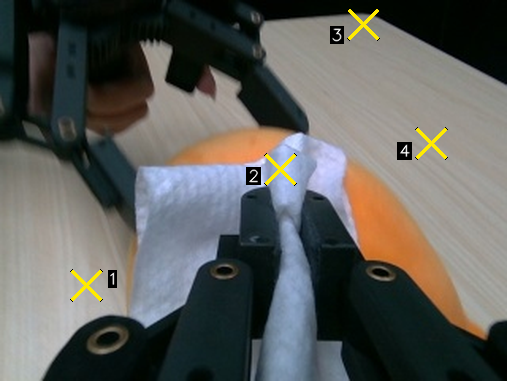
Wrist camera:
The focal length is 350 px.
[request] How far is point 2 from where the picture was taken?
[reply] It's 10.2 centimeters away.
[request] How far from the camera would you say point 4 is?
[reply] Its depth is about 34.5 centimeters.
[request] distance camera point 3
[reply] I'd estimate 59.1 centimeters.
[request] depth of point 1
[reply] Somewhere near 20.4 centimeters.
